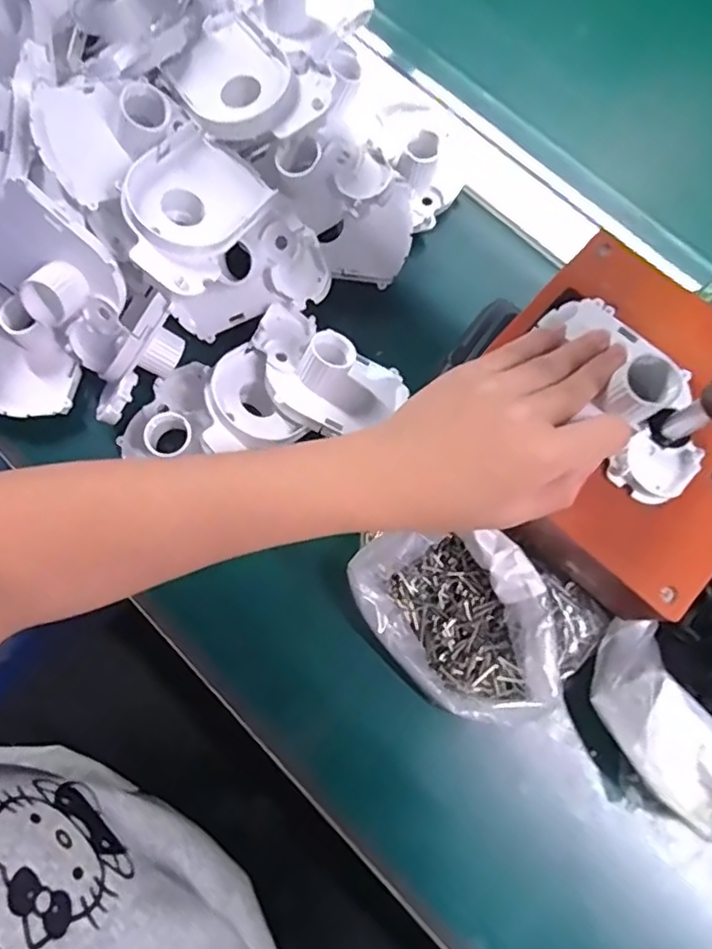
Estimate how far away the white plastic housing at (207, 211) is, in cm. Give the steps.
Edge pixels: (226, 149), (142, 271)
True size ~ 8.0 cm
Apparent size = sqrt((226 - 142)**2 + (271 - 149)**2) = 148 px
Focal length ~ 610 px
Depth = focal length * true size / apparent size = 610 * 8.0 / 148 = 33.0 cm
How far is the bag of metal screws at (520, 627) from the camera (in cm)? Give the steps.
Edge pixels: (360, 547), (561, 694)
True size ~ 13.5 cm
Apparent size = sqrt((561 - 360)**2 + (694 - 547)**2) = 249 px
Depth = focal length * true size / apparent size = 610 * 13.5 / 249 = 33.1 cm
